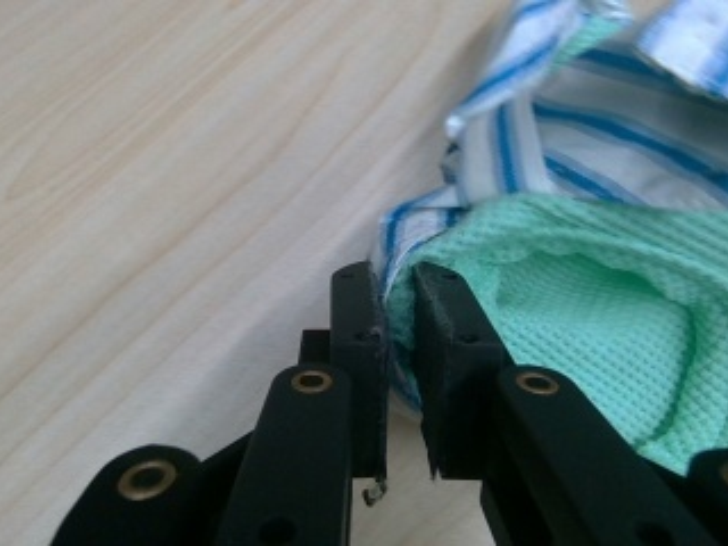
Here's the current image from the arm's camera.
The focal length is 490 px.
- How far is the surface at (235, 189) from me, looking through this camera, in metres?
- Around 0.150 metres
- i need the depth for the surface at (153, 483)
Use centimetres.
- Around 5.7 centimetres
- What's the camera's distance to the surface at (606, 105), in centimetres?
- Around 11.3 centimetres
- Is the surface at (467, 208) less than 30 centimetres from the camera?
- Yes
